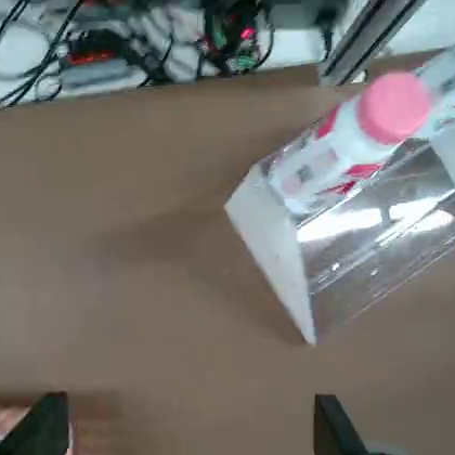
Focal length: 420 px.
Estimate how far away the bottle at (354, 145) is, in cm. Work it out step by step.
Real span ≈ 5.2 cm
Edges: (330, 112), (375, 173)
Span in pixels = √((375 − 330)² + (173 − 112)²) = 76 px
Depth = focal length × real span / span in pixels = 420 × 5.2 / 76 = 28.7 cm
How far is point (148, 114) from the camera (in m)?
0.624
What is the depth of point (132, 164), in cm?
61.6
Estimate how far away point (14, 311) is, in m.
0.581
